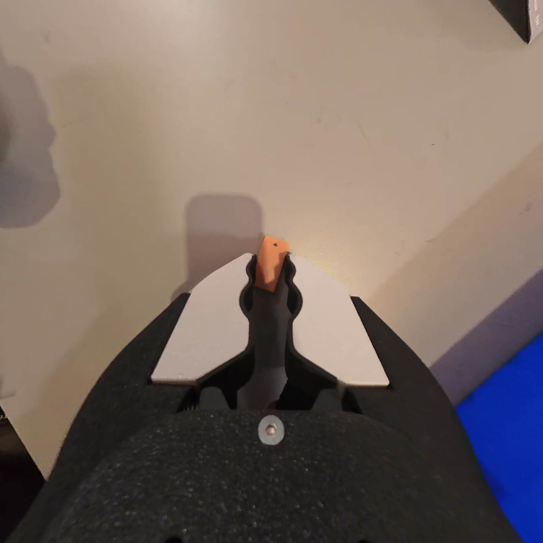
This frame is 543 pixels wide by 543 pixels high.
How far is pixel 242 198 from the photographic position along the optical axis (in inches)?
5.73

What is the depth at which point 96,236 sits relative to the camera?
146mm

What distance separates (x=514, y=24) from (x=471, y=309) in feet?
0.587

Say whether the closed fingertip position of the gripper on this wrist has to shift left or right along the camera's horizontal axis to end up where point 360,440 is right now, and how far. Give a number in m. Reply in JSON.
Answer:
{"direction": "right", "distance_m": 0.019}

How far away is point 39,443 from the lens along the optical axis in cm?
15.1

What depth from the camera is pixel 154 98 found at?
0.142 metres

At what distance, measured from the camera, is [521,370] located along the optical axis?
0.136 m

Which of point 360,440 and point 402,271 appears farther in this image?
point 402,271

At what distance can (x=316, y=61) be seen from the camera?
0.465ft

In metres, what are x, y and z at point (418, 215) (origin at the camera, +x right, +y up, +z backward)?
(0.094, 0.036, -0.146)

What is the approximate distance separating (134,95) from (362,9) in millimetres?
151

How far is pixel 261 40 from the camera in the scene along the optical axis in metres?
0.141

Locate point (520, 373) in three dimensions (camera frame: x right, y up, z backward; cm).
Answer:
(14.8, -6.0, -13.5)

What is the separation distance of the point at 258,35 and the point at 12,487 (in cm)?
31.7

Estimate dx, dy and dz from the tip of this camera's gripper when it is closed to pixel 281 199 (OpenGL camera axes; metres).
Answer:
(0.007, 0.038, -0.001)

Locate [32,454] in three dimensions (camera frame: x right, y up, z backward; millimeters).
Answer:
(-159, -122, -151)

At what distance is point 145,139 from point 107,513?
17.1cm

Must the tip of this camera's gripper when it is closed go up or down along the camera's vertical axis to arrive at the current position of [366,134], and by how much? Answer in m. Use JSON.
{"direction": "up", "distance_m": 0.078}

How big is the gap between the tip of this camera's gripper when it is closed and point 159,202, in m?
0.080

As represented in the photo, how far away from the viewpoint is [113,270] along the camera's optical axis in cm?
14.7

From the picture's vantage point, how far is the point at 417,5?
0.140 meters

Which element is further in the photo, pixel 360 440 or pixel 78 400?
pixel 78 400

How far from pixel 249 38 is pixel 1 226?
0.644 ft

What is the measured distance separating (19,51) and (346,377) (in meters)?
0.253
